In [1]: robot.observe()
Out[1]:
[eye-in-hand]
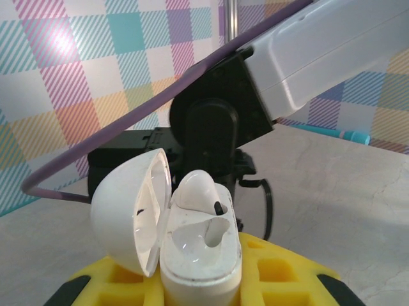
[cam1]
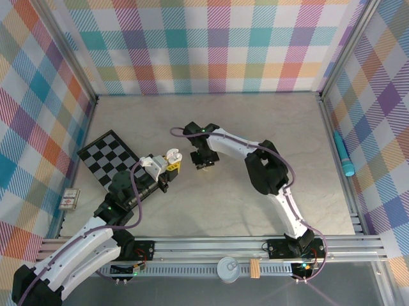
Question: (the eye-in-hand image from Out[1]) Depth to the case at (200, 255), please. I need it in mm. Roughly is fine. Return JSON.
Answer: {"answer_mm": 61}

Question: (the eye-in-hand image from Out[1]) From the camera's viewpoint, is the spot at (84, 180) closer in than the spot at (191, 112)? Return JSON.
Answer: {"answer": false}

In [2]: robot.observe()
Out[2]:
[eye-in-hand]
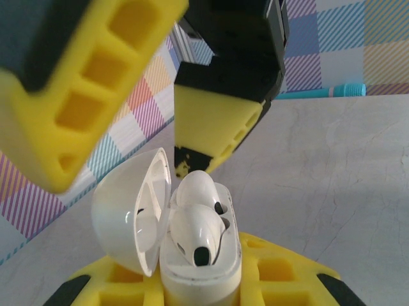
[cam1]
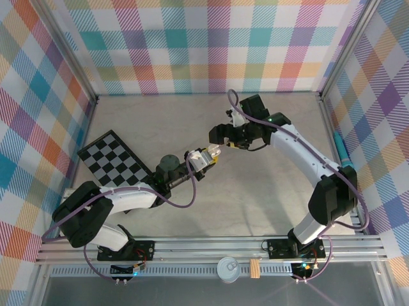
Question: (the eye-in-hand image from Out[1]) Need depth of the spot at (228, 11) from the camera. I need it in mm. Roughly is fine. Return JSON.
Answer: {"answer_mm": 821}

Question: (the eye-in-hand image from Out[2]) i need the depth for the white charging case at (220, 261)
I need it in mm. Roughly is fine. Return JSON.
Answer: {"answer_mm": 56}

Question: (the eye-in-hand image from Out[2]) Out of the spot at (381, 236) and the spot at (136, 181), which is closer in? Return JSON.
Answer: {"answer": "spot at (136, 181)"}

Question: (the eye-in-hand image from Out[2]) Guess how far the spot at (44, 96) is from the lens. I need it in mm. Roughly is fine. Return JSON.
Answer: {"answer_mm": 46}

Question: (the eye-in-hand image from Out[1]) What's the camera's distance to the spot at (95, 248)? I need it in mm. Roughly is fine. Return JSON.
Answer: {"answer_mm": 409}

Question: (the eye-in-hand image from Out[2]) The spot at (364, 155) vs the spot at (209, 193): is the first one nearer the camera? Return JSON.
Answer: {"answer": false}

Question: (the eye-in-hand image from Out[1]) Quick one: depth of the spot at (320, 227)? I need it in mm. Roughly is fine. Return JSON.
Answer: {"answer_mm": 411}

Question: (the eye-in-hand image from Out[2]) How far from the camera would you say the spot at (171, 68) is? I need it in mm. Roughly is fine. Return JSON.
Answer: {"answer_mm": 762}

